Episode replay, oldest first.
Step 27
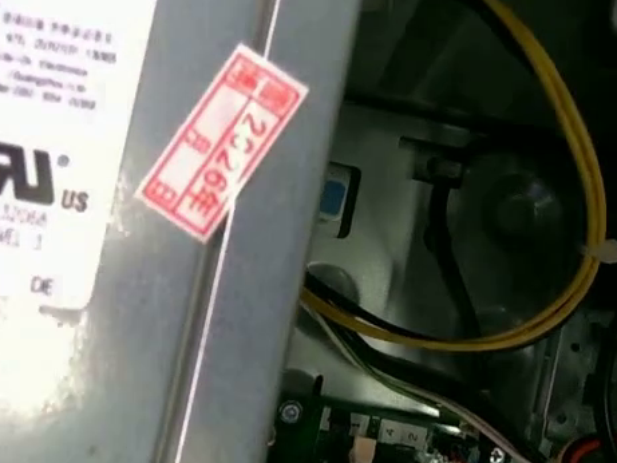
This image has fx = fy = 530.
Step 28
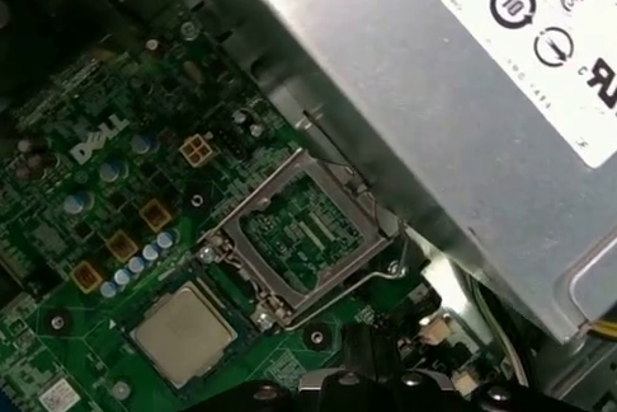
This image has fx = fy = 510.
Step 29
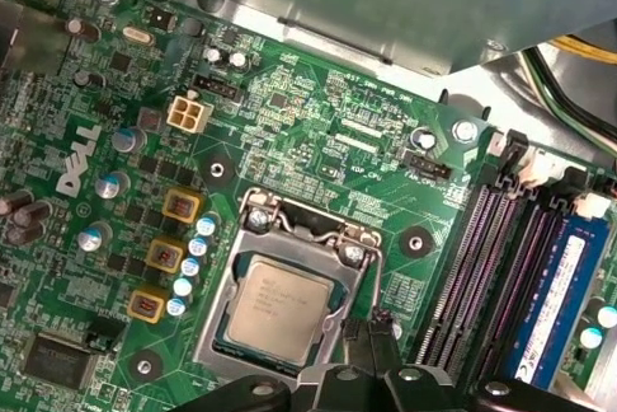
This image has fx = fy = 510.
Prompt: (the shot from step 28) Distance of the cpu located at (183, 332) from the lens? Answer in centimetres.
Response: 20.2 cm.

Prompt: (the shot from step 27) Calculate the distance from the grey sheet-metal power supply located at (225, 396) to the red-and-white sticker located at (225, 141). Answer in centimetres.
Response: 2.0 cm.

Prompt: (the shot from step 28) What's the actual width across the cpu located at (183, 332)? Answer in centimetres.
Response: 3.3 cm.

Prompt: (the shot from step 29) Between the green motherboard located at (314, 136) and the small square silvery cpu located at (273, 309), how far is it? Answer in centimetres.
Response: 6.2 cm.

